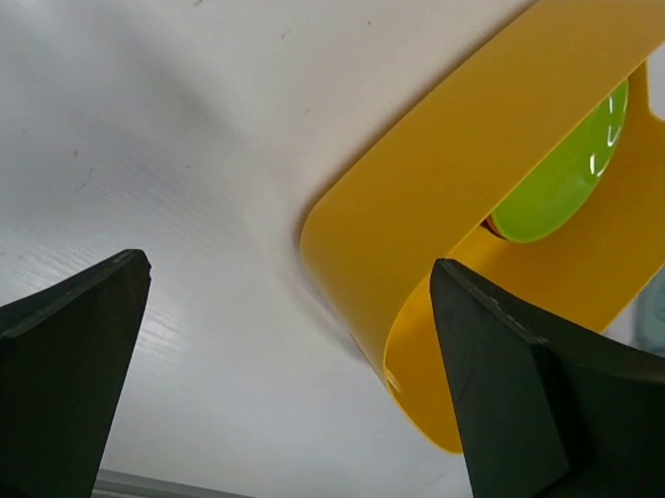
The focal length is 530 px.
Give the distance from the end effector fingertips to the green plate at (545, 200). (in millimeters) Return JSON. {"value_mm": 307}
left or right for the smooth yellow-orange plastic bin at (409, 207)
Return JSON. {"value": "right"}
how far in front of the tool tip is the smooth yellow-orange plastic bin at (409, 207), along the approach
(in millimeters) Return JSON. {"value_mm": 97}
